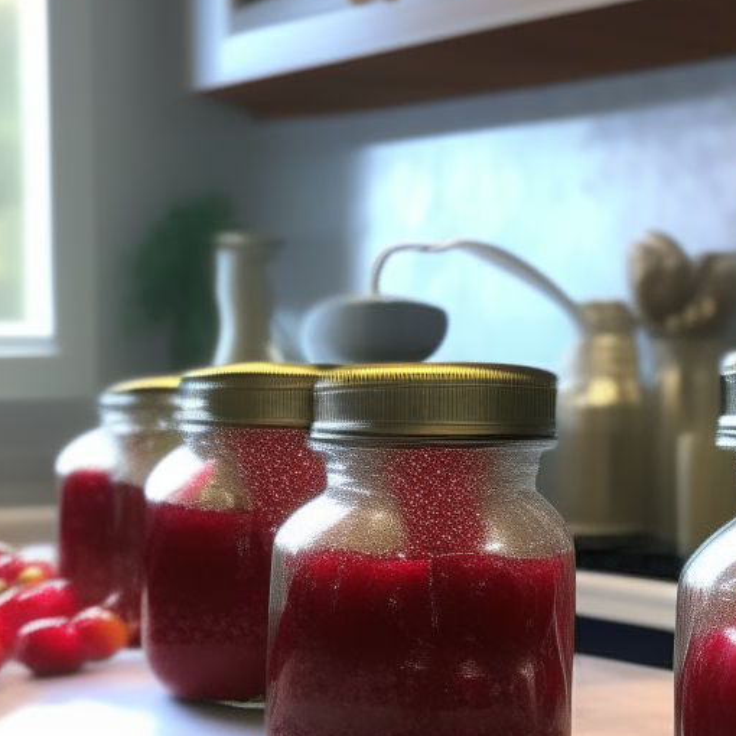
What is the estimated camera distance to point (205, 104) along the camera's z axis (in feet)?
9.72

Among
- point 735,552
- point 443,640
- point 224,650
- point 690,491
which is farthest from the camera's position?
point 690,491

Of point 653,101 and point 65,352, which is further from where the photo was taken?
point 65,352

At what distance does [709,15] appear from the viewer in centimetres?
176

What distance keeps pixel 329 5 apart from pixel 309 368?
4.27 feet

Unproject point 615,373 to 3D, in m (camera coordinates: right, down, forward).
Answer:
(0.30, 0.01, 1.94)

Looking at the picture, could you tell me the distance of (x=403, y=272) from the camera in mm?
2681

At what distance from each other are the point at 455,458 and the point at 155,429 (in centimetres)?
52

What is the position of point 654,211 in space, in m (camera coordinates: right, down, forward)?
(0.39, -0.22, 2.17)

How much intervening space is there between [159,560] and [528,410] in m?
0.35

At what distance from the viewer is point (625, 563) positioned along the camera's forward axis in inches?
64.1

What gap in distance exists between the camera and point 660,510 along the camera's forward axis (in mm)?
1900

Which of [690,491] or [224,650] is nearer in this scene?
[224,650]

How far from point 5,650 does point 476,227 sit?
1.52m

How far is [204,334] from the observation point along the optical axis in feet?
9.28

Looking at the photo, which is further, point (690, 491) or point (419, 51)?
point (419, 51)

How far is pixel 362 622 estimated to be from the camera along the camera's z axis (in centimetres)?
68

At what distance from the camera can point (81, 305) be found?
2.85 m

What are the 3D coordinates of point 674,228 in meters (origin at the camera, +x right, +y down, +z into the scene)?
(0.42, -0.19, 2.15)

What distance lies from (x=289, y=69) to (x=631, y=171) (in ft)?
1.65

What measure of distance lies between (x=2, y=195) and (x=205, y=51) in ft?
1.78

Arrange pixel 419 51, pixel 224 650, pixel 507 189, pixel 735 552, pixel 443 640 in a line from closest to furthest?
1. pixel 735 552
2. pixel 443 640
3. pixel 224 650
4. pixel 419 51
5. pixel 507 189

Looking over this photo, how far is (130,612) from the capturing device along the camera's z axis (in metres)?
1.23
